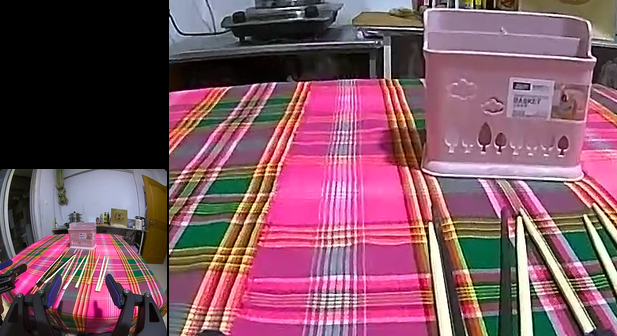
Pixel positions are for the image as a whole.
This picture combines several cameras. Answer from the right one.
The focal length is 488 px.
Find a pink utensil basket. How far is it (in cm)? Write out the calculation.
Position in the image: (505, 98)
Endpoints: (423, 90), (589, 97)
Span in pixels = √((589 - 423)² + (97 - 90)²) = 166 px
Physical span ≈ 14.0 cm
Distance from the camera = focal length · physical span / span in pixels = 488 · 14.0 / 166 = 41.2 cm
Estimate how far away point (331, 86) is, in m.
0.730
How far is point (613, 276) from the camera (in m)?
0.281
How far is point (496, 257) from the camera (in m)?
0.306
